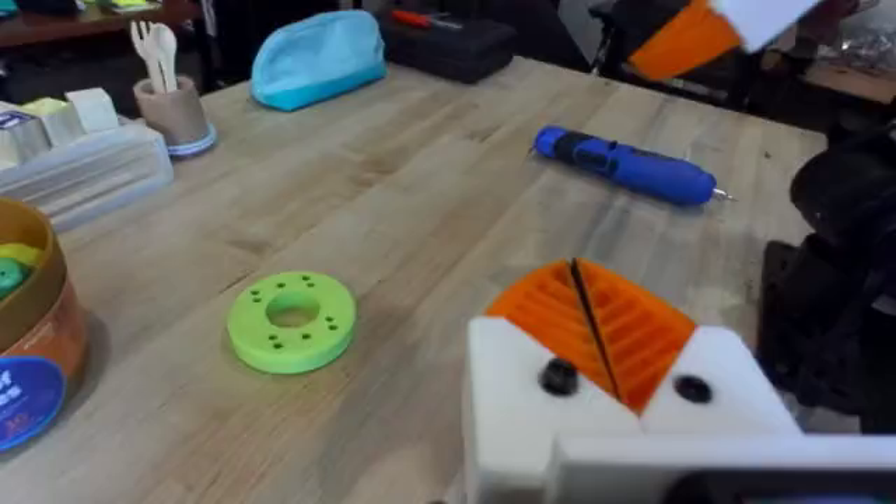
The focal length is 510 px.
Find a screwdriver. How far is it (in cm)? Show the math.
Location: (625, 163)
Opposite edges: (535, 139), (714, 193)
Size in the image = √((714 - 535)² + (193 - 139)²) = 187 px
Physical size ≈ 20.3 cm
Depth = focal length · physical size / size in the image = 510 · 20.3 / 187 = 55.4 cm
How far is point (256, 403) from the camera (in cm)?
32.3
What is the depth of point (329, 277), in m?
0.423
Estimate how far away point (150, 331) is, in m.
0.362
